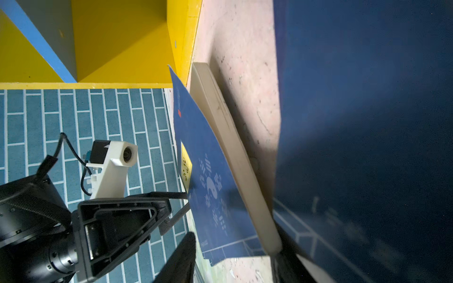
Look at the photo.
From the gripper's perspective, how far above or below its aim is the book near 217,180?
Up by 2.1 centimeters

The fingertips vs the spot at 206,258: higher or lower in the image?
Higher

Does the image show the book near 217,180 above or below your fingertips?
Above

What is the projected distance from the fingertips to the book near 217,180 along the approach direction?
Approximately 2.6 centimeters

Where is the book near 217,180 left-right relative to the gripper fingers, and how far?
Left by 0.7 centimeters

